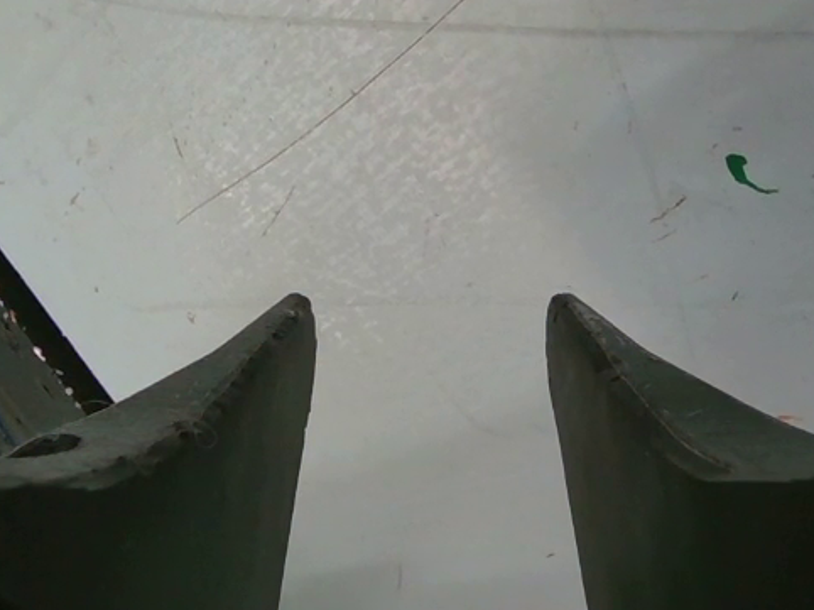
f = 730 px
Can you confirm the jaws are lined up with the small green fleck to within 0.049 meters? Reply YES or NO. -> NO
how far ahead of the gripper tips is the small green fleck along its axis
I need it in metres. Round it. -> roughly 0.03 meters
